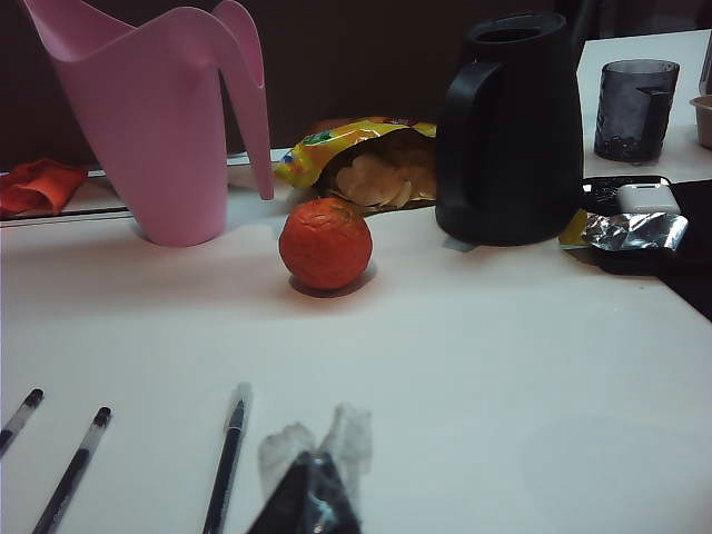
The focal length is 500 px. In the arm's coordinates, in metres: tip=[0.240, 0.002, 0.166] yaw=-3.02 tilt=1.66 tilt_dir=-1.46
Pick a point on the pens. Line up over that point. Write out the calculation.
Pens: pixel (225, 460)
Spot straight below the gripper: below the image
Error right in the image ≈ -0.082 m
Error up in the image ≈ 0.129 m
Image right, in the arm's axes = (cos(yaw), sin(yaw)) = (cos(-3.02), sin(-3.02)) = (-0.993, -0.121)
Image up, in the arm's axes = (-sin(yaw), cos(yaw)) = (0.121, -0.993)
Move = error right × image right + error up × image up = -0.082 × (-0.993, -0.121) + 0.129 × (0.121, -0.993) = (0.097, -0.118) m
Goal = tip + move = (0.240, 0.002) + (0.097, -0.118) = (0.337, -0.116) m
Length of the move = √(0.097² + (-0.118)²) = 0.153 m
Lined up before moving (within 0.02 m)? 0.153 ≥ 0.02, so no
